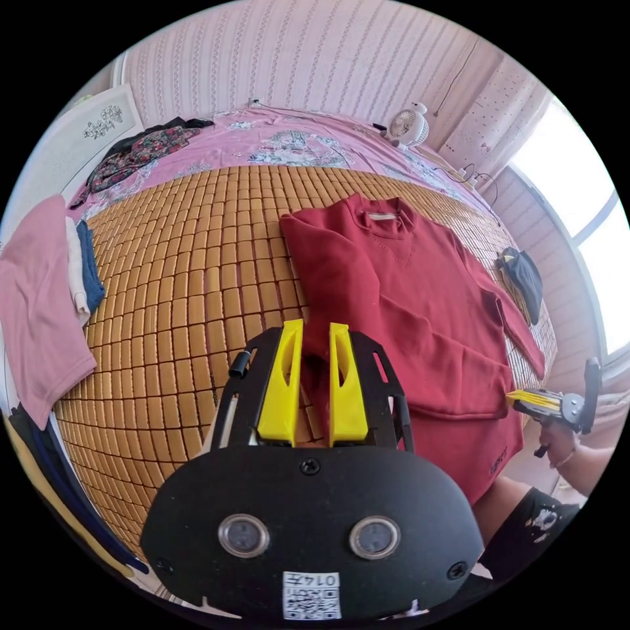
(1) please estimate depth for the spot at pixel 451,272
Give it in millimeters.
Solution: The spot at pixel 451,272 sits about 414 millimeters away.
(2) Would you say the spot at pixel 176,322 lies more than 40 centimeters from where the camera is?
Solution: no
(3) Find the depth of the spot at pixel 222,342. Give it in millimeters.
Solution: About 253 millimeters.
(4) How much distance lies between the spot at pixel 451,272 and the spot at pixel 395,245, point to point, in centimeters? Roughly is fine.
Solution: Estimated: 19 centimeters.
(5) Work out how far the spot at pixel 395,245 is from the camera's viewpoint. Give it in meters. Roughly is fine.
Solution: I'd say 0.39 meters.
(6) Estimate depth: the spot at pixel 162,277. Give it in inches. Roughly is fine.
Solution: I'd estimate 10 inches.
